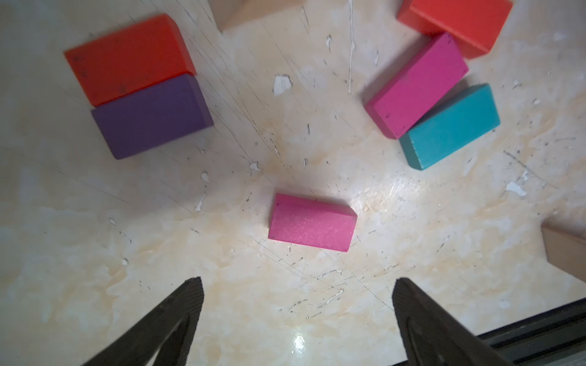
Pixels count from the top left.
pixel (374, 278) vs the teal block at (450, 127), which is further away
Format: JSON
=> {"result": "pixel (374, 278)"}
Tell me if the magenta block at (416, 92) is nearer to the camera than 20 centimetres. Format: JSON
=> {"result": true}
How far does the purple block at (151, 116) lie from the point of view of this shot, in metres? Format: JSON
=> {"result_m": 0.121}
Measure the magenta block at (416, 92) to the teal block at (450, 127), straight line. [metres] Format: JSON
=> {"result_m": 0.034}
